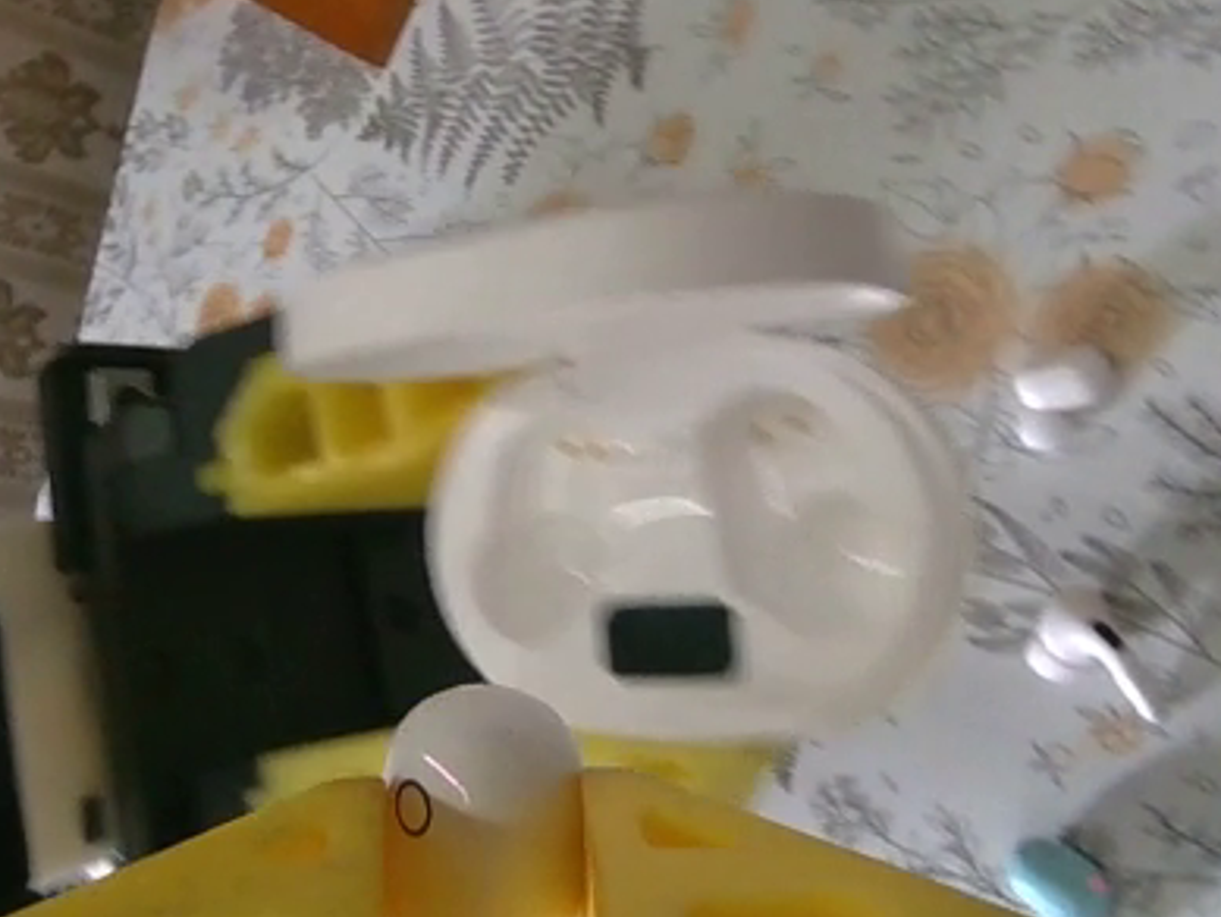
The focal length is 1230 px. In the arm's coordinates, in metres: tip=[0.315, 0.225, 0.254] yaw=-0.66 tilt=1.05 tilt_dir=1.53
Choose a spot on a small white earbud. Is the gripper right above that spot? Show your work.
Small white earbud: at (481, 827)
Where the gripper would land: (482, 836)
Offset right in the picture ≈ 0.006 m
Offset up in the picture ≈ 0.001 m
Picture right, in the arm's axes = (cos(yaw), sin(yaw)) = (cos(-0.66), sin(-0.66)) = (0.790, -0.613)
Picture up, in the arm's axes = (-sin(yaw), cos(yaw)) = (0.613, 0.790)
Move = offset right × picture right + offset up × picture up = 0.006 × (0.790, -0.613) + 0.001 × (0.613, 0.790) = (0.005, -0.003) m
Target = tip + move = (0.315, 0.225) + (0.005, -0.003) = (0.320, 0.222) m
Distance to move = √(0.005² + (-0.003)²) = 0.006 m
Lined up (within 0.02 m)? 0.006 < 0.02, so yes
